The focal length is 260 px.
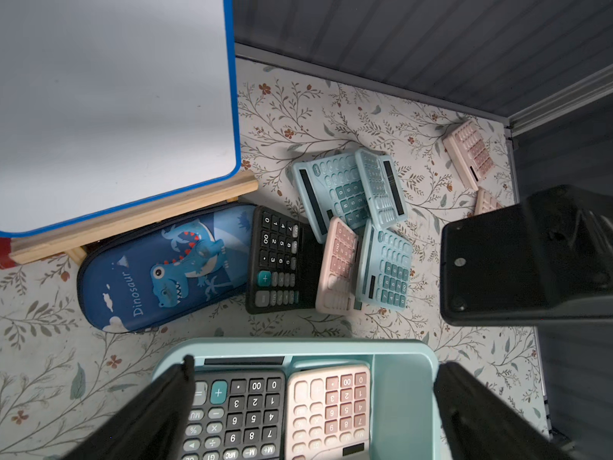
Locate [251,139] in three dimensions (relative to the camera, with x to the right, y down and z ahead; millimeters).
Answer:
(-85, -130, 397)

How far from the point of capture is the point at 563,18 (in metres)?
0.40

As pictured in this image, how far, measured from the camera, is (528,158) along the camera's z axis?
662 millimetres

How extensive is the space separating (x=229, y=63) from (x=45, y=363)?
349mm

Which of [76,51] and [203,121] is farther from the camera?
[203,121]

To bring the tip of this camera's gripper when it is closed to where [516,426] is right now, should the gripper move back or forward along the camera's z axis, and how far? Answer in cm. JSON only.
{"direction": "back", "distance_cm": 3.2}

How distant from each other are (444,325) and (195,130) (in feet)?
1.67

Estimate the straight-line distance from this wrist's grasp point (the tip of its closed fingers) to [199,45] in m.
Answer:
0.21

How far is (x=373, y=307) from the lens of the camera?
1.435 feet

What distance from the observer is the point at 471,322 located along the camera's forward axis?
20.3 cm

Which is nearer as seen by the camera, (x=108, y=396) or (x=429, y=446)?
(x=429, y=446)

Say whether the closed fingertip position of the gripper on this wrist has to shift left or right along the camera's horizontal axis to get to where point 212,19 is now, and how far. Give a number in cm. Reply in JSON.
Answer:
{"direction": "left", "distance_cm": 6.5}

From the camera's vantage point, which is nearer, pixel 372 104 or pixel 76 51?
pixel 76 51

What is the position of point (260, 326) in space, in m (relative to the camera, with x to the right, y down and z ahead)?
(-0.065, 0.127, 0.367)

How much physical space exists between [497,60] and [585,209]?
0.44m

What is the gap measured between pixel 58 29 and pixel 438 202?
559mm

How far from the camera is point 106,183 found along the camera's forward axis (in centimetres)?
23.5

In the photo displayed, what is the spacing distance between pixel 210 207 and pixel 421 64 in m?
0.47

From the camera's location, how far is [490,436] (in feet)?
0.22

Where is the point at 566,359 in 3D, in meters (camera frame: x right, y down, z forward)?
(0.601, 0.281, 0.586)

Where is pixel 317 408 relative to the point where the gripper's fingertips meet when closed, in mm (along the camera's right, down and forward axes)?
(12, 162, 232)

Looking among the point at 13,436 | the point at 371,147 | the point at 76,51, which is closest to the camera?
the point at 76,51

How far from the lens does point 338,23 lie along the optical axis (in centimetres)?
40.9

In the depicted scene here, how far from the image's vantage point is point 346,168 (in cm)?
43.3

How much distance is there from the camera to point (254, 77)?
0.41 m

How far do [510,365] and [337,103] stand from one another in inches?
24.00

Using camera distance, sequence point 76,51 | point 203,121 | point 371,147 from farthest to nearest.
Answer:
point 371,147
point 203,121
point 76,51
